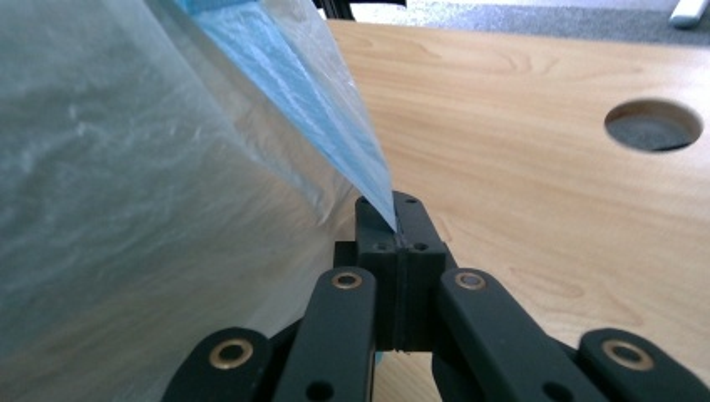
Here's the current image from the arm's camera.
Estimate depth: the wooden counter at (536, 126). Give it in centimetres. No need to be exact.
26

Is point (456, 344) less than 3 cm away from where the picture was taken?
No

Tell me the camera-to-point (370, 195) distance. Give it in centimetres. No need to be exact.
10

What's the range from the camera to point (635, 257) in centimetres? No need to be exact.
19

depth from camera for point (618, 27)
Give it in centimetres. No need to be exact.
118

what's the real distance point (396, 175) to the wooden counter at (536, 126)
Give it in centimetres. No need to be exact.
10

